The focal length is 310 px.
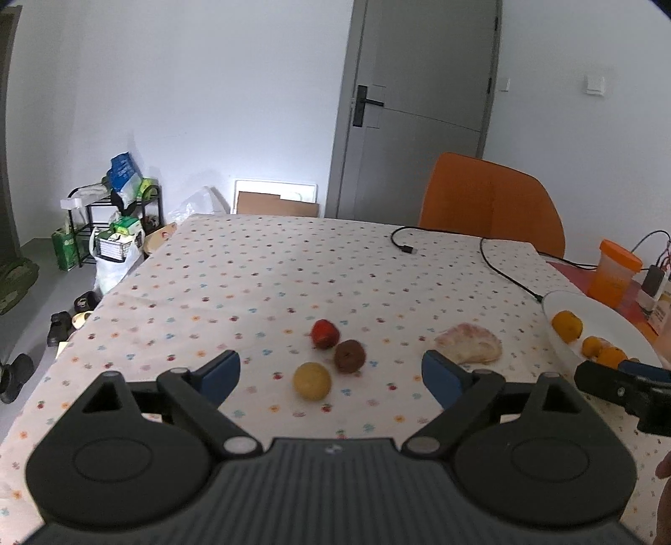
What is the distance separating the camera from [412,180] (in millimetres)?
1677

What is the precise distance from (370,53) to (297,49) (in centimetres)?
38.2

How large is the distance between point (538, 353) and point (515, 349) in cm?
3.4

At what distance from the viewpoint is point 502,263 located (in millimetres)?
485

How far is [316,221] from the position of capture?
538mm

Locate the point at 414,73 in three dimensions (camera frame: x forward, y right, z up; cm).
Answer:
(137.7, 43.5, 111.5)

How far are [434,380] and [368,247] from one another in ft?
1.152

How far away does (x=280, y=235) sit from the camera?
469 mm

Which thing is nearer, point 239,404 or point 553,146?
point 239,404

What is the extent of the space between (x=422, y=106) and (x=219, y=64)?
1.133 meters

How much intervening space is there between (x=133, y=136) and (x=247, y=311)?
180.3 cm

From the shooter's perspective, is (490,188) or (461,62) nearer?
(490,188)

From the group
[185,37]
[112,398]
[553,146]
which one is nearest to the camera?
[112,398]

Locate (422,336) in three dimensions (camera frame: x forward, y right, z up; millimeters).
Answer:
(291, 85, -55)

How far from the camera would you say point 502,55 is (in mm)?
1256

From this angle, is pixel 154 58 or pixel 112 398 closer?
pixel 112 398

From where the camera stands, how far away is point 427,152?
159.9 centimetres

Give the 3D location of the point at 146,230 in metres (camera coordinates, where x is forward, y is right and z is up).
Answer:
(1.508, -1.046, 0.276)

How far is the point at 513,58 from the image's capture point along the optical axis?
1.167m

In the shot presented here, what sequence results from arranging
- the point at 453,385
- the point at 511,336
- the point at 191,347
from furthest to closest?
the point at 511,336 → the point at 191,347 → the point at 453,385

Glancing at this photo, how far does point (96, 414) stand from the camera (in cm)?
5.8

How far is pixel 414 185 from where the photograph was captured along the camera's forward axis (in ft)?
5.538

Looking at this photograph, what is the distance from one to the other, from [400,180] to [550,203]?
1031mm
